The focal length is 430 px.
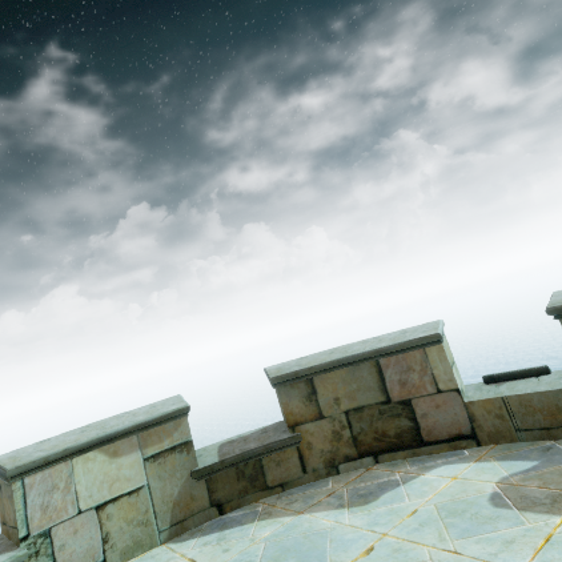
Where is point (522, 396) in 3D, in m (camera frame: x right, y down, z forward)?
(2.82, 1.33, 5.53)

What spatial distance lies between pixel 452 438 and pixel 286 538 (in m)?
2.50

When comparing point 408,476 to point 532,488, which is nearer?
point 532,488

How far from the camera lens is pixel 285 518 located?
5218 millimetres

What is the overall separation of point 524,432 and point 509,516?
1741 mm

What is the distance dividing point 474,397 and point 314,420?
207cm

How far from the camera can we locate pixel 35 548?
4.60 metres

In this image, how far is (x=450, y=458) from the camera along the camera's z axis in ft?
18.6

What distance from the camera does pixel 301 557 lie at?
4.31m

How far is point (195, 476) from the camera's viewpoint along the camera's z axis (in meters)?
5.70

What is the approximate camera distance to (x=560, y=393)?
5.31 meters

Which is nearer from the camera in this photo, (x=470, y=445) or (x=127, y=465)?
(x=127, y=465)

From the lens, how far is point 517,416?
5.59 m

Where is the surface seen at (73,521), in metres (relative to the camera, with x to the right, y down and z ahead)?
(-2.35, 2.67, 4.90)

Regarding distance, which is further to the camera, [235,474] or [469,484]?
[235,474]

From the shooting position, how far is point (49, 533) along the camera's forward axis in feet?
15.5

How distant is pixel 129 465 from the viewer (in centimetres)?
541

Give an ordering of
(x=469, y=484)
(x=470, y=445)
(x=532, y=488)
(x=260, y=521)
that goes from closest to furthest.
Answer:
(x=532, y=488)
(x=469, y=484)
(x=260, y=521)
(x=470, y=445)

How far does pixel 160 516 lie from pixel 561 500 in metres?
4.23

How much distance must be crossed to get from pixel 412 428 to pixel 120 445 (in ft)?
12.3

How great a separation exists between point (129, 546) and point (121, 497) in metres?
0.53

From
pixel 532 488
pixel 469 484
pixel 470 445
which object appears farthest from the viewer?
pixel 470 445

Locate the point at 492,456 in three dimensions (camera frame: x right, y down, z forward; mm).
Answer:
(2387, 1983, 5424)
